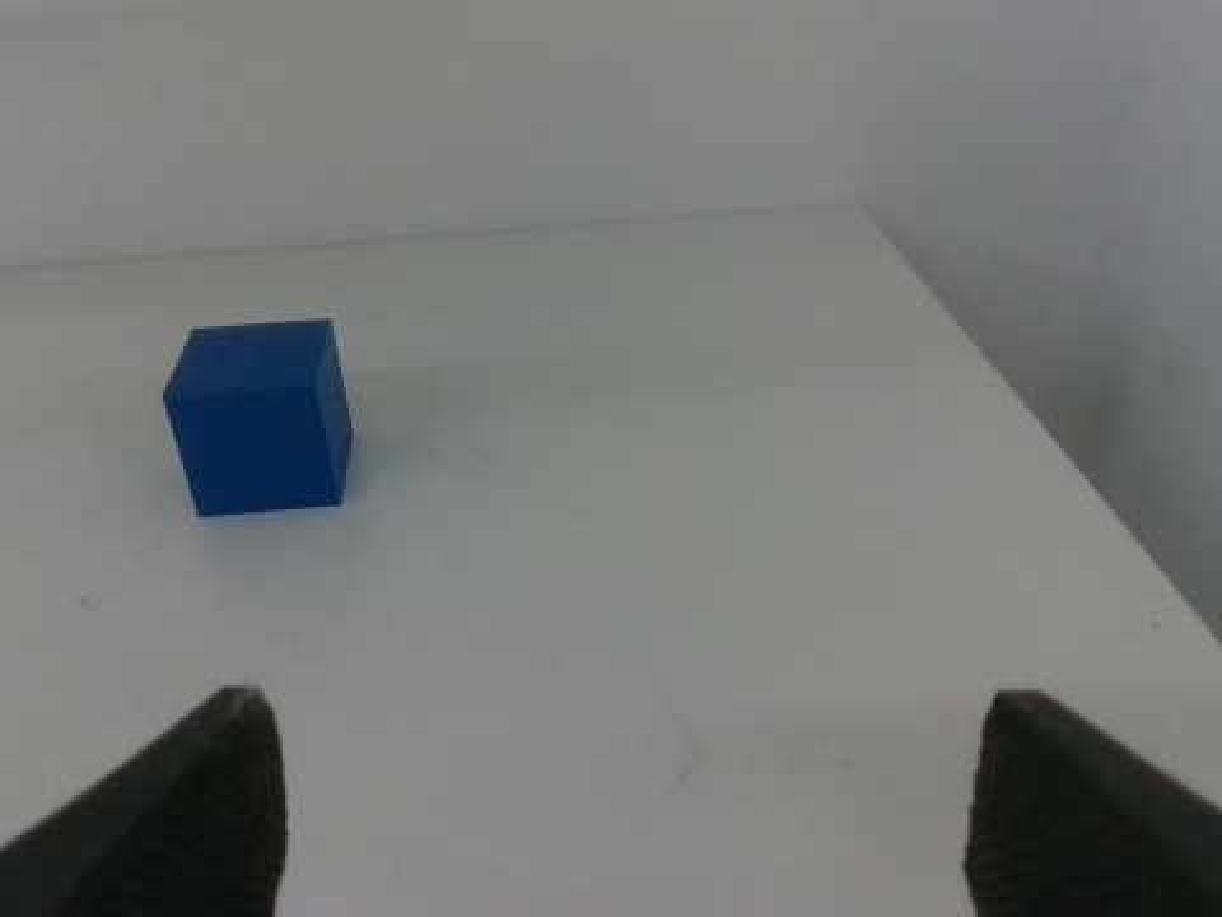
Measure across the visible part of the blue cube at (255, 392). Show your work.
True size ≈ 7.1 cm
Edge pixels: (250, 323), (265, 511)
Apparent size = √((265 - 250)² + (511 - 323)²) = 189 px
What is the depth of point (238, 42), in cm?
57.0
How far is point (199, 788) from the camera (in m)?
0.095
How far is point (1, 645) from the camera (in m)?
0.361
